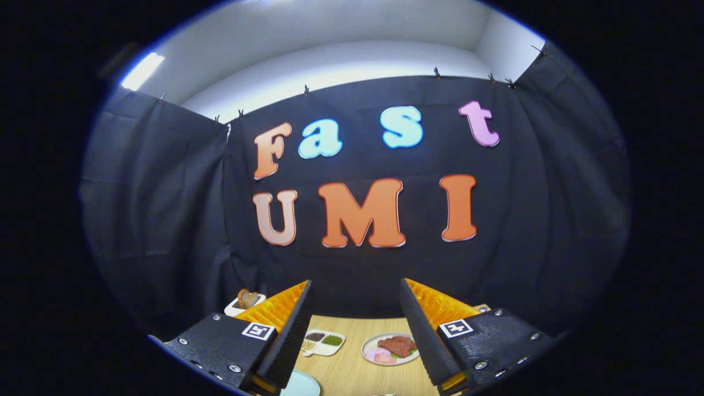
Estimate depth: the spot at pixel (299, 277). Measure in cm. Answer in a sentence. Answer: In camera coordinates, the spot at pixel (299, 277) has a depth of 86.8 centimeters.
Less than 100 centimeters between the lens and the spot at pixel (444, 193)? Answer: yes
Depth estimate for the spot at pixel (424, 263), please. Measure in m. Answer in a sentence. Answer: The camera sees the spot at pixel (424, 263) at a depth of 0.722 meters.
